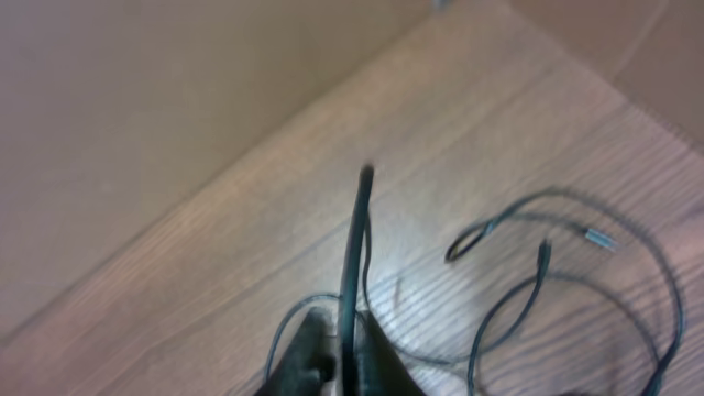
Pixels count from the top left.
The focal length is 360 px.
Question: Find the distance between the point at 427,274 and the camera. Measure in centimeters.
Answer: 38.9 centimeters

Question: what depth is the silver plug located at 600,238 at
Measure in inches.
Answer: 13.8 inches

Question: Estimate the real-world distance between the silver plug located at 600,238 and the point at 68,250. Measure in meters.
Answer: 0.624 meters

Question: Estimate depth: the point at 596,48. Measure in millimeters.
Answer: 384 millimeters

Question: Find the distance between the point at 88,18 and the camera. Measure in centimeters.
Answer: 27.5 centimeters

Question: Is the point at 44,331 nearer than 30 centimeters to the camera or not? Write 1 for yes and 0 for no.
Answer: 0

